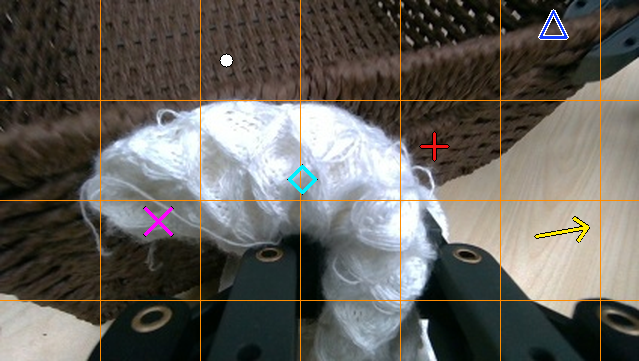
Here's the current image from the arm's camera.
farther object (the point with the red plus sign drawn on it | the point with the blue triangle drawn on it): The point with the red plus sign drawn on it.
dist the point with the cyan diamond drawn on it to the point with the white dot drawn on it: 8.2 inches.
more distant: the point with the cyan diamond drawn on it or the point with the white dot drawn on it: The point with the white dot drawn on it.
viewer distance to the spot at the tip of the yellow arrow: 8.4 inches.
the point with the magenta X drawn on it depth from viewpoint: 2.7 inches.
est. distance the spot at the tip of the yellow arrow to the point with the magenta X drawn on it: 10.1 inches.
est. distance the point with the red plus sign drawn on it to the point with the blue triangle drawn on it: 2.4 inches.
